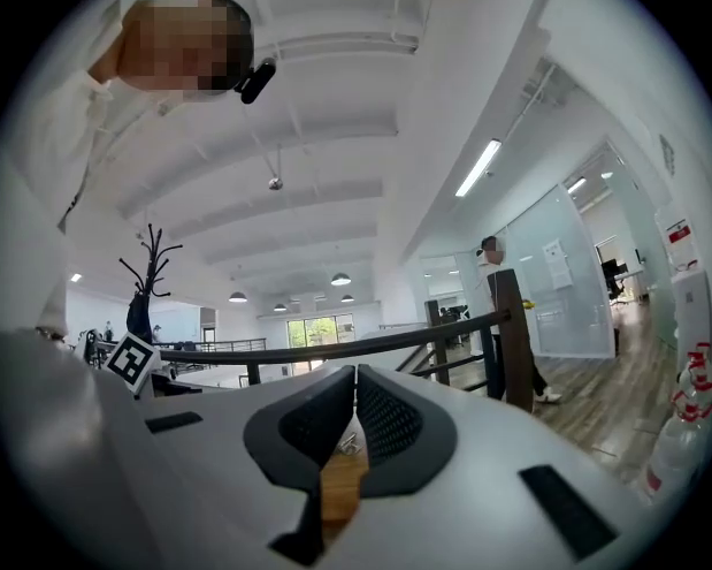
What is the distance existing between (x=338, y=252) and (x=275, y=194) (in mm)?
2708

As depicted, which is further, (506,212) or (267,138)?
(506,212)

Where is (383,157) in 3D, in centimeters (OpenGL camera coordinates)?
(45.1, 215.4, -251.6)

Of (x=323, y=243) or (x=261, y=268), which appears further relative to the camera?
(x=261, y=268)

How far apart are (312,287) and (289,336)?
2107 millimetres

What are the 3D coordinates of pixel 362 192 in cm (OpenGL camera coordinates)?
(13.2, 188.5, -330.9)

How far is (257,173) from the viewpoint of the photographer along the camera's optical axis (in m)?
2.466

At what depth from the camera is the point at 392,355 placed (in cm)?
236.3

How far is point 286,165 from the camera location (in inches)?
96.51

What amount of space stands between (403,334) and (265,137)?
117.60 inches

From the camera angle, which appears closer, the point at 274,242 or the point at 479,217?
the point at 479,217

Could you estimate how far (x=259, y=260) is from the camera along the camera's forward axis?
5092mm

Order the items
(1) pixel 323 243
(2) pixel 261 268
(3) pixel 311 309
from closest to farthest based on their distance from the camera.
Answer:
(1) pixel 323 243 < (2) pixel 261 268 < (3) pixel 311 309

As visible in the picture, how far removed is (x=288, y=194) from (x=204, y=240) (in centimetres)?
278.9

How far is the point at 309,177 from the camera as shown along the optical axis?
2.824m

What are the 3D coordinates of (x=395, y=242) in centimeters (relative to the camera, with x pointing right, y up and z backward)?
(73.5, 80.3, -317.4)

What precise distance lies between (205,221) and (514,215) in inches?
249.08

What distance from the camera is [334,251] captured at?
5302 millimetres

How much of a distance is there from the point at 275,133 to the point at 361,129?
1.214 metres

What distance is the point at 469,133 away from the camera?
811 millimetres

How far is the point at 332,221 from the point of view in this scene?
415.4 centimetres

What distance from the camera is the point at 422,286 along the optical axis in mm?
3478

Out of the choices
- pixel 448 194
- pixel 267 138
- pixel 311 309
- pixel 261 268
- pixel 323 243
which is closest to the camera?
pixel 448 194
